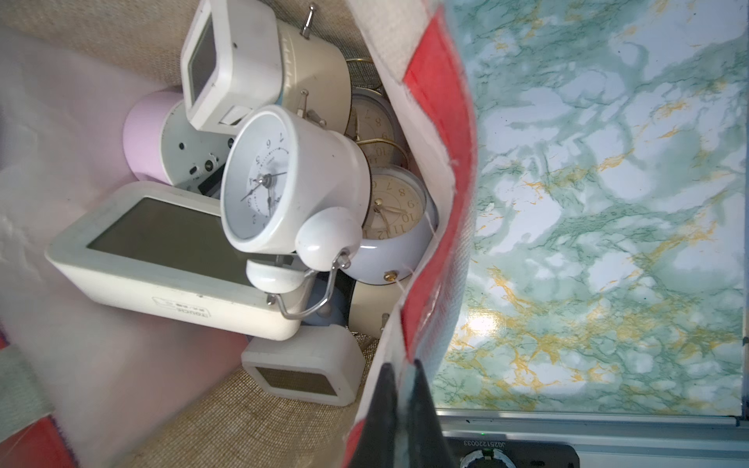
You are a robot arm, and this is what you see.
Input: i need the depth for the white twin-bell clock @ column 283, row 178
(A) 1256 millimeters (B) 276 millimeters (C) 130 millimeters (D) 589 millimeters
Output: (C) 130 millimeters
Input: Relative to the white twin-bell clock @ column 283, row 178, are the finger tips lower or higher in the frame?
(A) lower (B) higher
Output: (A) lower
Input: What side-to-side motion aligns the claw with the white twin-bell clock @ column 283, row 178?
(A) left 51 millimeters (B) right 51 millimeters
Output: (A) left 51 millimeters
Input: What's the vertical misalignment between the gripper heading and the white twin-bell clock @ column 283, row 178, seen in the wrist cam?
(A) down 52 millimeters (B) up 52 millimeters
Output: (B) up 52 millimeters
